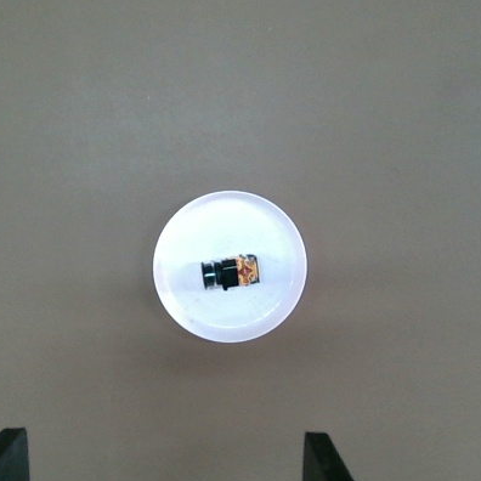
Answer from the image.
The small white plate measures 18 cm across.
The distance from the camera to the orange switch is 55 cm.
